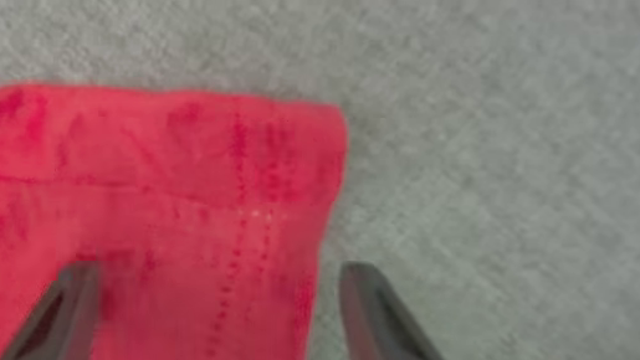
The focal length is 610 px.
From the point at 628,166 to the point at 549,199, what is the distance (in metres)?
0.017

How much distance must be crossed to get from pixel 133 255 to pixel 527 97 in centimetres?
7.8

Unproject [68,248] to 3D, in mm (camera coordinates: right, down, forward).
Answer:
(-44, 12, 101)

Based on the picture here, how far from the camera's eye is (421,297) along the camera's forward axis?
0.393ft

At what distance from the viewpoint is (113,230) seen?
102 mm

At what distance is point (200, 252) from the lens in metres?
0.105

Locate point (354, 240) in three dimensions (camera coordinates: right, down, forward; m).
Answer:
(0.006, 0.011, 0.115)

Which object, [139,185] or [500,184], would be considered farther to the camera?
[500,184]

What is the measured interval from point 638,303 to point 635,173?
0.088 ft

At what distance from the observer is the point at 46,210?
0.099 metres

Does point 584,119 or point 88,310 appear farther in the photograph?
point 584,119

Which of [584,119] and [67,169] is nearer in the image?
[67,169]

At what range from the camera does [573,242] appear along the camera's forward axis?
5.02 inches

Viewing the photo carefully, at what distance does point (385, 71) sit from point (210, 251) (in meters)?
0.045

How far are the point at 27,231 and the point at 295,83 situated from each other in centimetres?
5.4

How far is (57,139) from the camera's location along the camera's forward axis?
98mm

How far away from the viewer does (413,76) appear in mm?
116

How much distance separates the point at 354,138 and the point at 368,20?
0.021m

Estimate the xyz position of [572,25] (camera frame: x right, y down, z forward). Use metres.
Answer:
(0.046, -0.028, 0.124)

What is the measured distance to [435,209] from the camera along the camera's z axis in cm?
11.9

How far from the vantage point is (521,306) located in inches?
4.94
